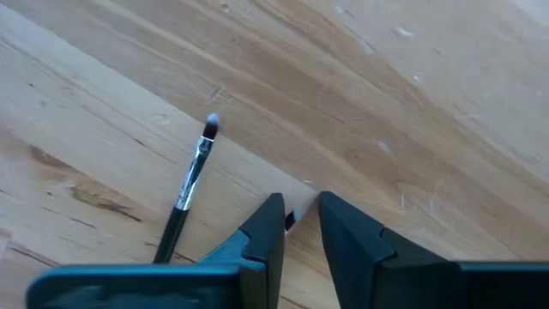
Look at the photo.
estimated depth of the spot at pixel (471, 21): 88 mm
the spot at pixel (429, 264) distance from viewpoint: 43 mm
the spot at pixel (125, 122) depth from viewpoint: 102 mm
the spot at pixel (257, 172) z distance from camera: 106 mm
